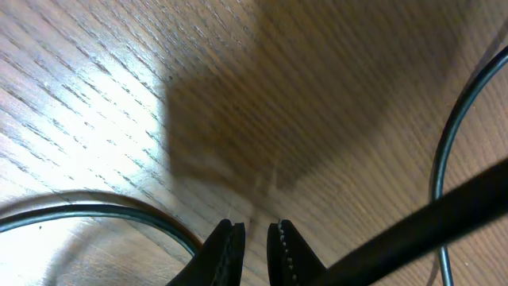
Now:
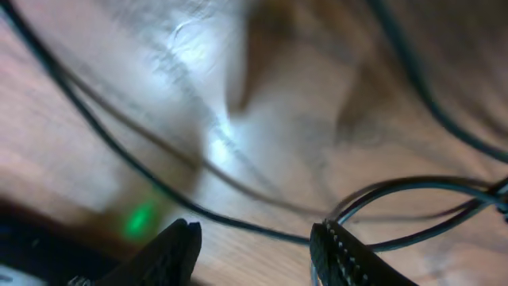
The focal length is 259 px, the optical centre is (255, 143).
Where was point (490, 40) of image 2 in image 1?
out of view
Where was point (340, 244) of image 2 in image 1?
on the gripper
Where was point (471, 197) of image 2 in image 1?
out of view
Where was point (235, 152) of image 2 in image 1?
out of view
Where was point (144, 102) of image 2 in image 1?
out of view
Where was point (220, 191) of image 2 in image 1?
out of view
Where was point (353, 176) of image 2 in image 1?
out of view
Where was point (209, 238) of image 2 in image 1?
out of view
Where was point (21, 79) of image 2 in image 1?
out of view
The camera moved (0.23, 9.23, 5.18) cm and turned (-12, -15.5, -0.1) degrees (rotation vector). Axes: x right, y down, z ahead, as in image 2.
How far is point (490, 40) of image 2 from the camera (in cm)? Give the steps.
Same point in image 1: out of view, so can't triangulate
Depth ≈ 9.3 cm
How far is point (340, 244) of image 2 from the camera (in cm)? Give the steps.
Same point in image 1: it moves with the camera, so can't triangulate
Depth ≈ 7.6 cm
